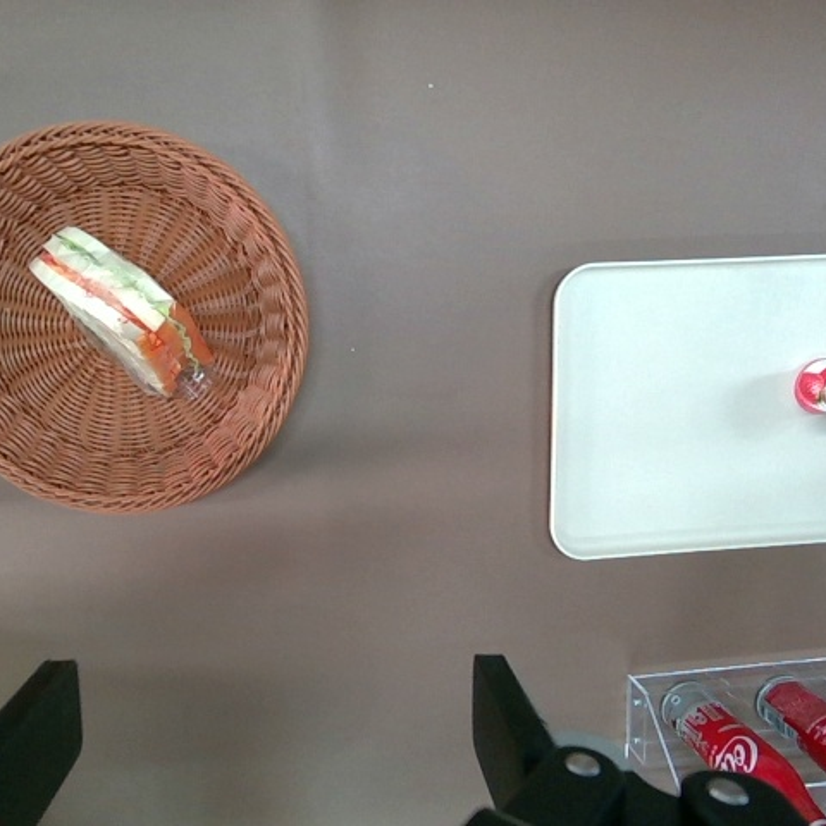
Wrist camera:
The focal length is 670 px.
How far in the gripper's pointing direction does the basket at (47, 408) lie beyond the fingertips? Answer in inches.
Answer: 15.5
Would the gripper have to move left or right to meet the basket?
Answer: left
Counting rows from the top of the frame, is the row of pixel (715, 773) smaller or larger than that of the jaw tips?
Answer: larger
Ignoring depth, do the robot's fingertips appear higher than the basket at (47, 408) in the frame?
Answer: no
